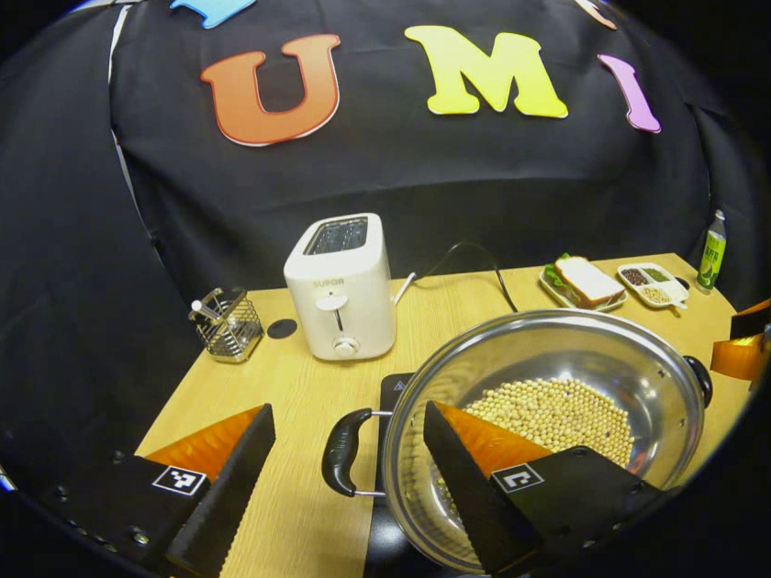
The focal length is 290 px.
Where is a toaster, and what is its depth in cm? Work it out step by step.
Pixel: (338, 261)
Endpoints: (292, 297), (389, 281)
Span in pixels = sqrt((389 - 292)**2 + (297 - 281)**2) = 98 px
Actual span ~ 11.2 cm
Depth = focal length * actual span / span in pixels = 290 * 11.2 / 98 = 33.1 cm
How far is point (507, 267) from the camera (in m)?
0.595
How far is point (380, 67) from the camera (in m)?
0.425
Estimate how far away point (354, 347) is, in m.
0.350
